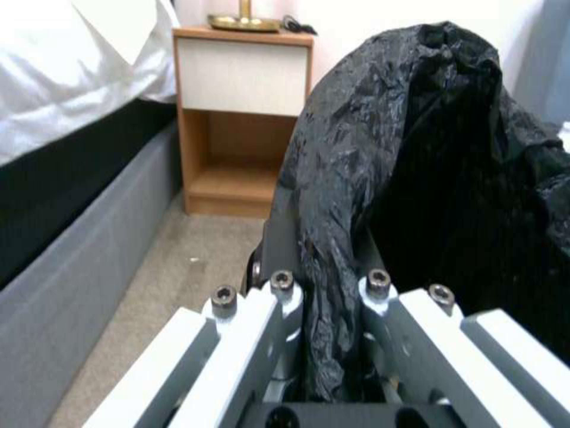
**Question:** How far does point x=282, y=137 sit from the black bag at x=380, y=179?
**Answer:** around 1113mm

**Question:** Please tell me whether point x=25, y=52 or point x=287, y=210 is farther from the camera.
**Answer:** point x=25, y=52

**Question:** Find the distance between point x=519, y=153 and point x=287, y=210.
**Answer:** around 155mm

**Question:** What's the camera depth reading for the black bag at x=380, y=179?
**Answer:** around 114mm

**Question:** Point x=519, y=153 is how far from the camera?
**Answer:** around 174mm

